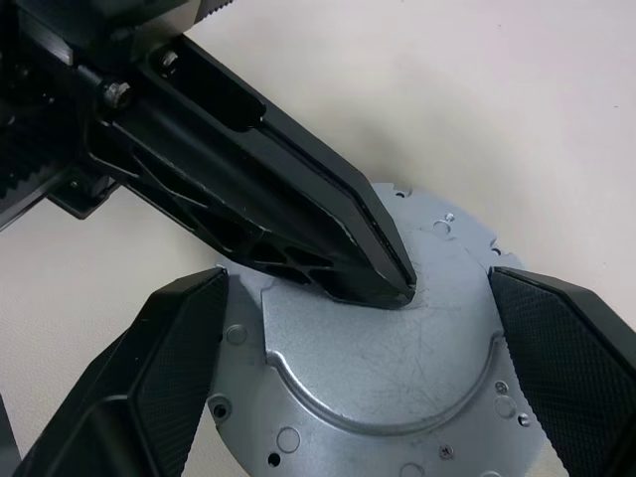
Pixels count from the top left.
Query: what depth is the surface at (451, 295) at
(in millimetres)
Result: 94 millimetres
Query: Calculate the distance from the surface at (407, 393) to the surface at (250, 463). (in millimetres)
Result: 34 millimetres
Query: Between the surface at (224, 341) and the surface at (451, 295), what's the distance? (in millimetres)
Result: 54 millimetres
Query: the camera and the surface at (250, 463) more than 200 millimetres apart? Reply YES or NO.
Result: NO
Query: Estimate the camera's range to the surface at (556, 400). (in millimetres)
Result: 70 millimetres
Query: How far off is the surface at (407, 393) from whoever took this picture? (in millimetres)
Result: 82 millimetres
